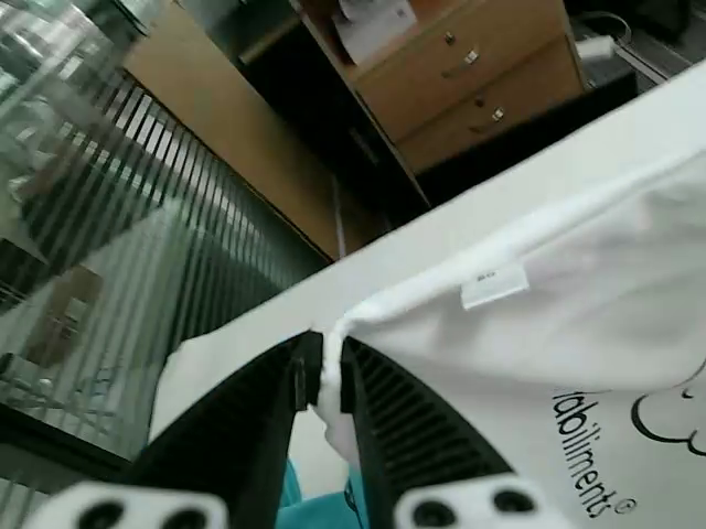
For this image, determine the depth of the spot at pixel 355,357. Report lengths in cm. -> 11.8 cm
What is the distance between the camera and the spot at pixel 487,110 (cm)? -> 149.5 cm
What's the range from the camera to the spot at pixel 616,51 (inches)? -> 68.2 in
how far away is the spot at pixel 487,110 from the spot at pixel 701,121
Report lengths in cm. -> 108.8 cm
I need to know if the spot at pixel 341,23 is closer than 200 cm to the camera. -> yes
